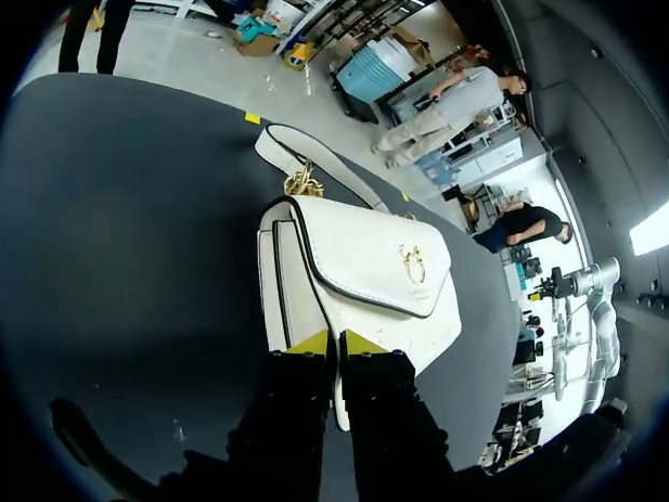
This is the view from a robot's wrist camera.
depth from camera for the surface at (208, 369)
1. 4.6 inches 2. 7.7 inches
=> 1. 4.6 inches
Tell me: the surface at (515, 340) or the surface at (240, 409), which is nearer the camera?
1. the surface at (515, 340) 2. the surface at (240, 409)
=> 2. the surface at (240, 409)
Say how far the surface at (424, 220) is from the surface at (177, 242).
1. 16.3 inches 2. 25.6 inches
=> 1. 16.3 inches
